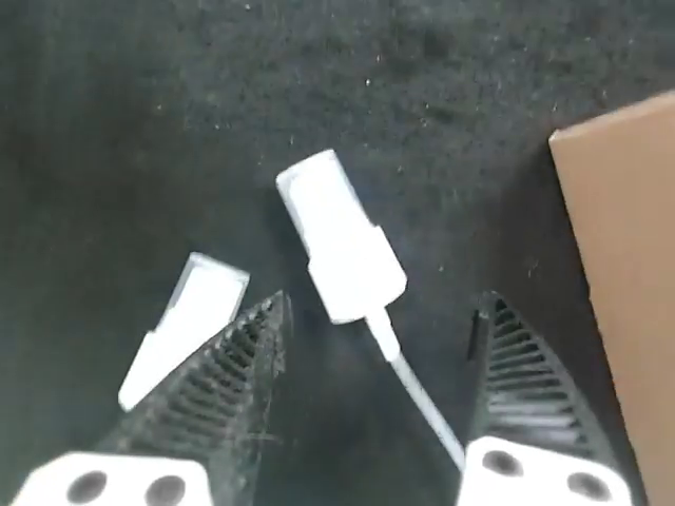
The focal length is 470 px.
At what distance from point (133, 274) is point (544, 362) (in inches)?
4.48

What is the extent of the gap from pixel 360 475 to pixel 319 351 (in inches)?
1.65

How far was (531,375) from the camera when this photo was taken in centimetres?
9.5

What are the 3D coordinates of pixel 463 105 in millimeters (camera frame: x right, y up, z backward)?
(36, 45, -145)

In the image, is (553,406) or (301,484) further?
(301,484)

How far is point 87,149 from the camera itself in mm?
138

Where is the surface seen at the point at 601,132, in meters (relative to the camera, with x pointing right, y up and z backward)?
(0.066, 0.031, -0.123)

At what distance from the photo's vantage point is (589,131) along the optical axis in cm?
12.9

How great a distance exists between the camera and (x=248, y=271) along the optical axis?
144 mm

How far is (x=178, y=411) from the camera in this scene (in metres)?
0.090

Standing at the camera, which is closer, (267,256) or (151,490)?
(151,490)

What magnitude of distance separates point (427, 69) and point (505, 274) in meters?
0.067

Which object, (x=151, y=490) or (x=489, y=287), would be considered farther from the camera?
(x=489, y=287)

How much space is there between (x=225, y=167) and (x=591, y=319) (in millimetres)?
124

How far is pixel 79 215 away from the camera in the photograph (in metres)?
0.140

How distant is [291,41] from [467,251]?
0.268ft

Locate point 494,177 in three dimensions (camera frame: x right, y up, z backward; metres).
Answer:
(0.046, 0.023, -0.147)

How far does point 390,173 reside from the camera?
14.3cm

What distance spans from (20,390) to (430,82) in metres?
0.153

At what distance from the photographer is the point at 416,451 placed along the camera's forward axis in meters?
0.151

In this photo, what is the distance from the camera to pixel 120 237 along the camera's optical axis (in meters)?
0.141
